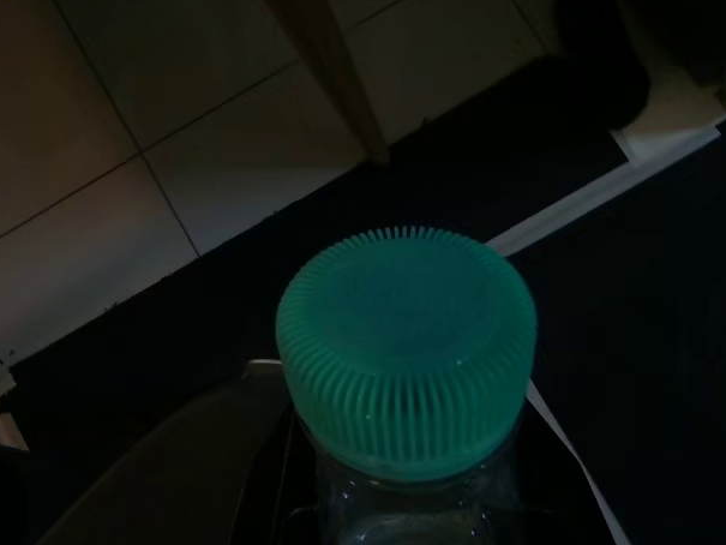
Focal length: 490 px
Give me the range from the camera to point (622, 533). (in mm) Looks like 569 mm.
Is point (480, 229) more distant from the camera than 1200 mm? No
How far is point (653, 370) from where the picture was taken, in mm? 583 mm or so.
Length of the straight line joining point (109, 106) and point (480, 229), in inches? About 21.3 in, straight-line.
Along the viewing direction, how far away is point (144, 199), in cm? Roughly 64.9 cm from the viewpoint.
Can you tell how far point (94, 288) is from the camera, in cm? I'd estimate 63.8 cm.
